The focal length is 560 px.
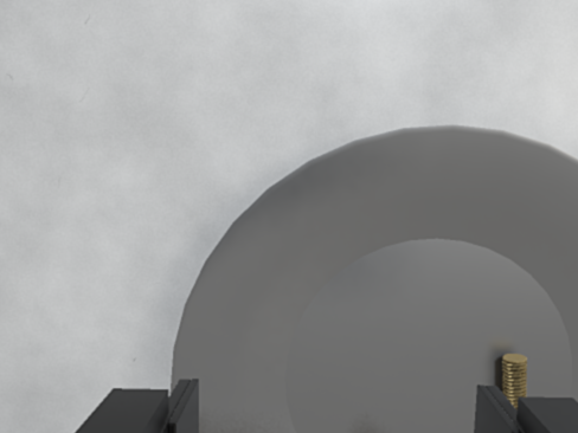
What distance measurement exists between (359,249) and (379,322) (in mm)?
40

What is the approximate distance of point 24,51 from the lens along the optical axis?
10.89 inches

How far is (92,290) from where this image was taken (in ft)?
0.949

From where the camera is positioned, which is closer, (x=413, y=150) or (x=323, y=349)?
(x=413, y=150)

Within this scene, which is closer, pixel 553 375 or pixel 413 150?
pixel 413 150

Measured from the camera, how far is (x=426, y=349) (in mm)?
285

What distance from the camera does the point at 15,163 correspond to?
0.283 metres

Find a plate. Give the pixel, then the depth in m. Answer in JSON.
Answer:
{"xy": [431, 309], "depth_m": 0.282}

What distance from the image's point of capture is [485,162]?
26.0 cm

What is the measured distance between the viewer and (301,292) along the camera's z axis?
0.280 m

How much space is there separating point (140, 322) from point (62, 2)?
0.160m

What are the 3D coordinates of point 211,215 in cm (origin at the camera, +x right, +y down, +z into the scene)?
(-3.9, 0.0, 28.3)

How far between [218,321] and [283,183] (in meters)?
0.075

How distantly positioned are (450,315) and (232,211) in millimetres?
124

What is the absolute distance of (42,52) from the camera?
276mm

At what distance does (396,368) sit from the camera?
0.286m

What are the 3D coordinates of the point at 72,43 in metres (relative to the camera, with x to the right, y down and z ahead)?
(-0.104, -0.083, 0.276)
